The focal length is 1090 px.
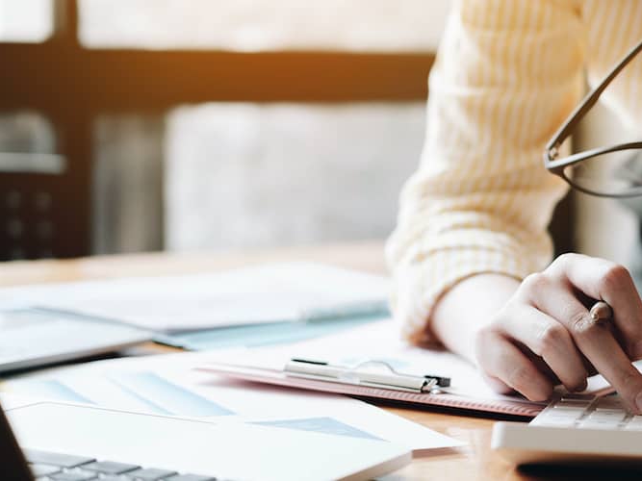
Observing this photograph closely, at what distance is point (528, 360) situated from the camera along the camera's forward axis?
0.73m

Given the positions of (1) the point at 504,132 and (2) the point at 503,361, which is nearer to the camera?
(2) the point at 503,361

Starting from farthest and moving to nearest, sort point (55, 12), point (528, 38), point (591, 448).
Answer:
point (55, 12) → point (528, 38) → point (591, 448)

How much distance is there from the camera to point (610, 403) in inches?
27.1

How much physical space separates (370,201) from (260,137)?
1.43 feet

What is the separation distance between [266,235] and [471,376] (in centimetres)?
221

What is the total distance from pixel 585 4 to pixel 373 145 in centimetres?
184

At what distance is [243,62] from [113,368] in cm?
175

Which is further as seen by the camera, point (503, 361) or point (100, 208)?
point (100, 208)

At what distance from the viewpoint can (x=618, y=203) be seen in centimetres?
154

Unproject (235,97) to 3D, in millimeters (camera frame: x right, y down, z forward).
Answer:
(-198, -332, 2553)

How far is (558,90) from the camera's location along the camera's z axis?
3.83ft

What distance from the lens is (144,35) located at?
2541 mm

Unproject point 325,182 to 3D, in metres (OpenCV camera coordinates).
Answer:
(0.01, -0.16, 3.04)

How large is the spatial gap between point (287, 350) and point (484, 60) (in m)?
0.43

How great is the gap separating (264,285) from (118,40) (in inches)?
51.7

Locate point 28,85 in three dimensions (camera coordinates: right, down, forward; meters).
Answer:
(-0.63, -0.33, 2.39)

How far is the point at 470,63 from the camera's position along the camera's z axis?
3.79ft

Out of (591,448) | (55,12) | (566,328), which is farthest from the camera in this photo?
(55,12)

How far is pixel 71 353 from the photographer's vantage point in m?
0.94

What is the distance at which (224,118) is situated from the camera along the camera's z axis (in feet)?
9.12

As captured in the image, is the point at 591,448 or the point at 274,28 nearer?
the point at 591,448

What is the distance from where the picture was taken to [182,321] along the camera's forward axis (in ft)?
3.60
